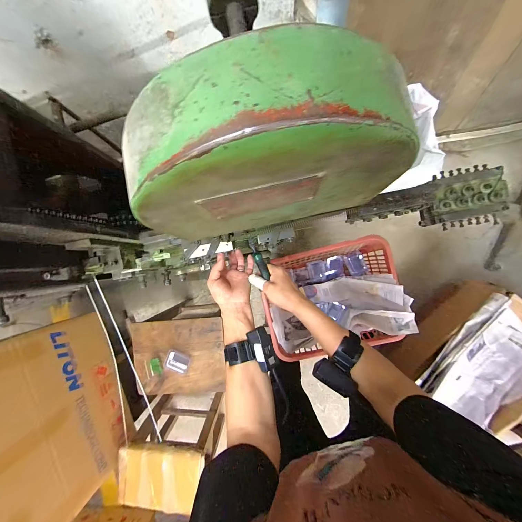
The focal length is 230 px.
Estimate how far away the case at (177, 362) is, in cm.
75.6
